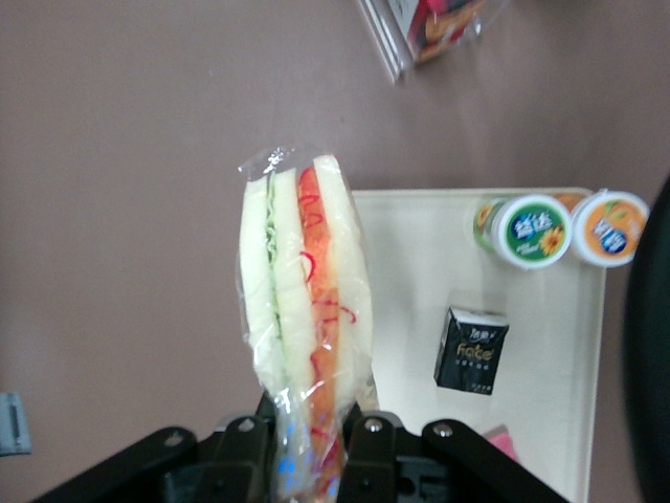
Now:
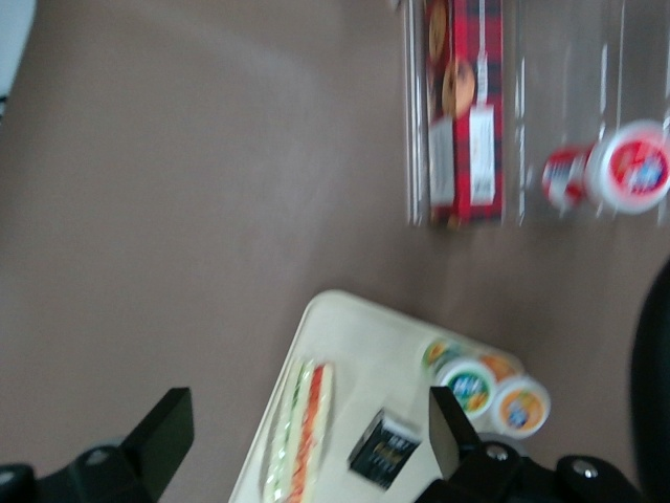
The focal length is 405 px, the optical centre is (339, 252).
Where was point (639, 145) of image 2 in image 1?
out of view
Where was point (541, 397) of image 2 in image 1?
[634, 204]
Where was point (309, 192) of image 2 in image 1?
[270, 96]
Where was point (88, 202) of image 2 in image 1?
[58, 208]
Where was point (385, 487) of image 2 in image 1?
[487, 392]
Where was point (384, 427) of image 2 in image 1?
[459, 323]
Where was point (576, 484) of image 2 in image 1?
on the gripper
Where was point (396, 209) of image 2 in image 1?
[372, 72]
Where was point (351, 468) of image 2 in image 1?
[440, 385]
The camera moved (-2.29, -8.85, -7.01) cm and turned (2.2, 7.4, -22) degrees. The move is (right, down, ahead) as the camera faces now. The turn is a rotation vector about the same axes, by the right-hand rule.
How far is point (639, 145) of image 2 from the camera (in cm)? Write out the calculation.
Match in image 1: out of view, so can't triangulate
Estimated depth ≈ 27.6 cm
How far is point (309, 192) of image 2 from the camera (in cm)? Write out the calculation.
Match in image 1: (270, 96)
Lens distortion: small
Corrected for the turn = (270, 96) rotated by (-2.2, -7.4, 22) degrees = (279, 86)
Parallax in y = 86 − 192 = -106 px
Pixels from centre = 86 − 252 = -166 px
Depth = (focal length × move down − pixels from centre × move ahead) / parallax = (405 × (-8.85) − (-166) × (-7.01)) / (-106) = (-3584.25 − 1163.66) / (-106) = -4747.91 / (-106) = 44.8 cm
